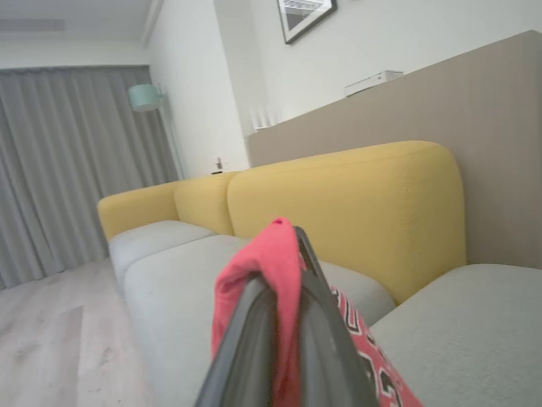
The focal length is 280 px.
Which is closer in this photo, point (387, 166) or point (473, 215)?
point (387, 166)

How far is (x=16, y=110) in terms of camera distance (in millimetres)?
2741

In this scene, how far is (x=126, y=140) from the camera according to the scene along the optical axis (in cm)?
327.7

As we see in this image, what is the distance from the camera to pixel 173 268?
1.10m

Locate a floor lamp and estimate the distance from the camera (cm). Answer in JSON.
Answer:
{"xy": [143, 98], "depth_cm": 284.6}

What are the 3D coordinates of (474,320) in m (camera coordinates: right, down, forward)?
(0.340, 0.195, 0.428)

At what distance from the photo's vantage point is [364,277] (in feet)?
2.48

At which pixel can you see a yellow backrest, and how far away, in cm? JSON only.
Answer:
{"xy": [347, 214], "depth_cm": 83.0}

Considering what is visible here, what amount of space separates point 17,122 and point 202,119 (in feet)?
6.35

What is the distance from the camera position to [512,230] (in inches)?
28.83

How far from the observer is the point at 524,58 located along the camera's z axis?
2.083ft

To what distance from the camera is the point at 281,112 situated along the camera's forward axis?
6.340 ft

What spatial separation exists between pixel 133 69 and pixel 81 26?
639 millimetres

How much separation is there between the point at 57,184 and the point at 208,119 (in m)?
1.89

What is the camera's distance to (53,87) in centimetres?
290.5

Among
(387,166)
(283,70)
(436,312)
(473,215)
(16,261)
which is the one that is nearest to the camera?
(436,312)

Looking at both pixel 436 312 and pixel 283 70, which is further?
pixel 283 70

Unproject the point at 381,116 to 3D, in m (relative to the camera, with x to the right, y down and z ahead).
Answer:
(0.406, -0.321, 1.008)

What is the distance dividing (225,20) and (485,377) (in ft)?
6.99
